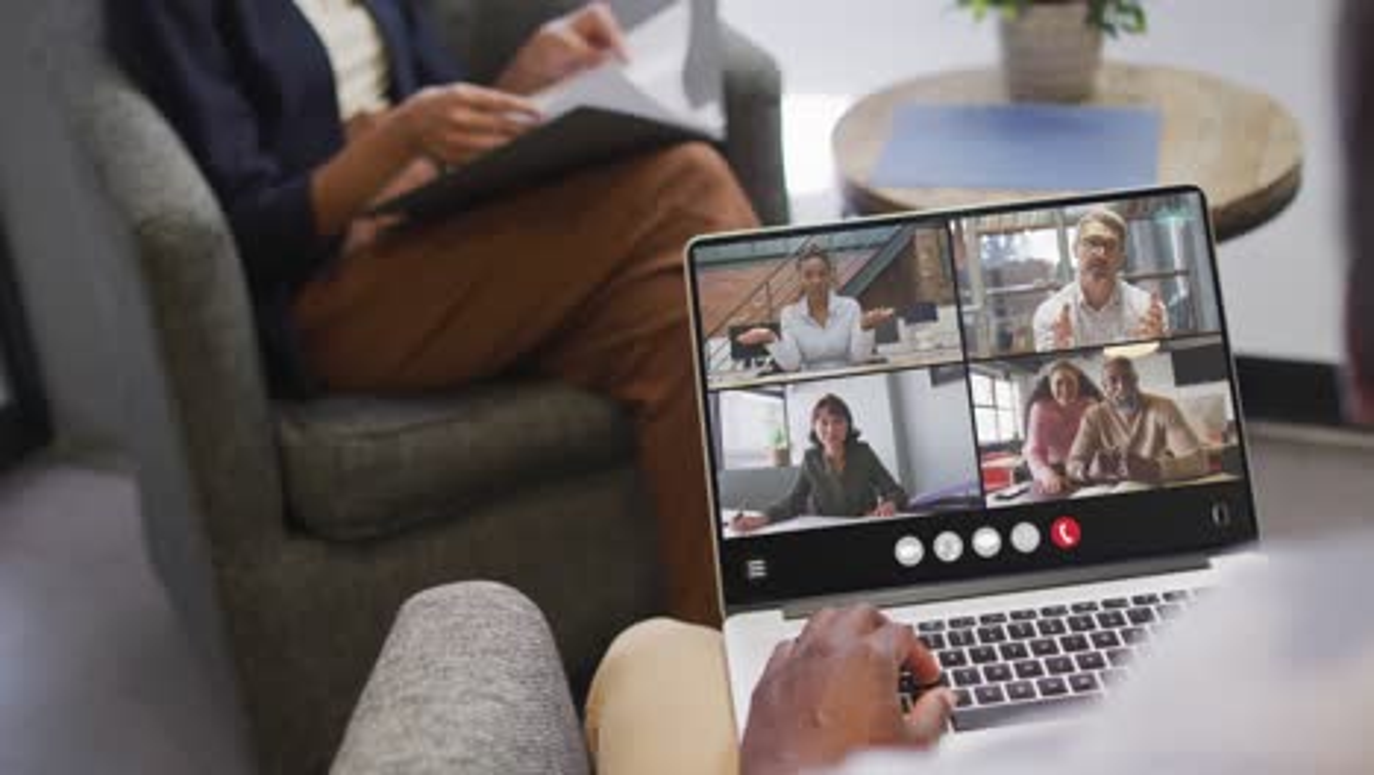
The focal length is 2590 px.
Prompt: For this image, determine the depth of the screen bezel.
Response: I'd say 1.78 m.

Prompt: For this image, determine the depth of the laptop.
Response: I'd say 1.78 m.

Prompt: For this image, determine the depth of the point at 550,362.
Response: I'd say 2.52 m.

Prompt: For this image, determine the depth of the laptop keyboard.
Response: I'd say 1.72 m.

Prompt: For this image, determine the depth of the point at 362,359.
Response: I'd say 2.49 m.

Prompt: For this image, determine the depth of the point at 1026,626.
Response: I'd say 1.74 m.

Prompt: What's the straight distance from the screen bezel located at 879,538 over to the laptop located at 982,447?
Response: Estimated: 0.09 m.

